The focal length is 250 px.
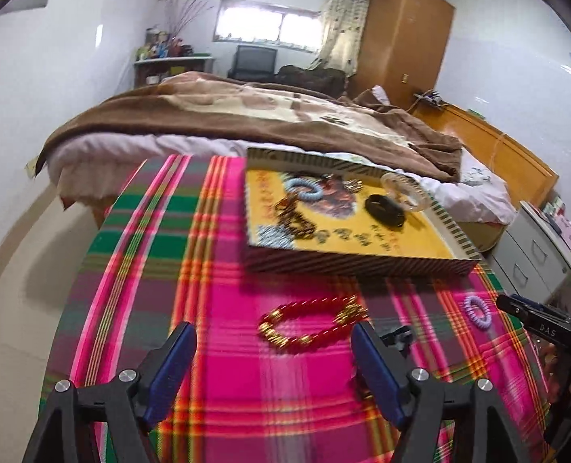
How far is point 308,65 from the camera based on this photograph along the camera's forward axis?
2271mm

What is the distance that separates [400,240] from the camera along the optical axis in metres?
0.32

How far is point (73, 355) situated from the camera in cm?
11.7

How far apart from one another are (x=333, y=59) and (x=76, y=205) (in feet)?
8.86

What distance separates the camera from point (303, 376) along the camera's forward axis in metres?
0.16

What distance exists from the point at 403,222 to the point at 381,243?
0.07m

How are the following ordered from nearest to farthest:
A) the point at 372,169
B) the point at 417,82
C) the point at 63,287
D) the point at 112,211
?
the point at 112,211 < the point at 372,169 < the point at 63,287 < the point at 417,82

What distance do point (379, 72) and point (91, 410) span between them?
247.2 cm

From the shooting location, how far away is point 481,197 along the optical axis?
82.6cm

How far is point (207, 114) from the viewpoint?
0.72 metres

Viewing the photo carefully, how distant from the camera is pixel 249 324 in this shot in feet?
0.60

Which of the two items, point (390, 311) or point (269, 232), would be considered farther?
point (269, 232)

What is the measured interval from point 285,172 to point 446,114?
1.95 meters

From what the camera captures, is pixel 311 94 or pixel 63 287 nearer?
pixel 63 287

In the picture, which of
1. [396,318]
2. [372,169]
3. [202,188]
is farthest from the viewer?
[372,169]

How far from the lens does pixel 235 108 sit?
856 mm

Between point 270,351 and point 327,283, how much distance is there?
0.301ft

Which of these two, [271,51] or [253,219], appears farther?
[271,51]

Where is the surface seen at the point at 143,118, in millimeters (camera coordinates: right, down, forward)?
(-391, -330, 565)

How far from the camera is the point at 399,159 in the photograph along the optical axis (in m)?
0.86

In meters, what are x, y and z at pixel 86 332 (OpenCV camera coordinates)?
(-0.156, 0.075, 0.136)

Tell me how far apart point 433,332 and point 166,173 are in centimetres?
40.4

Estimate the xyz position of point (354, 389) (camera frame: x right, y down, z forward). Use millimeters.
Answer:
(54, 116, 153)
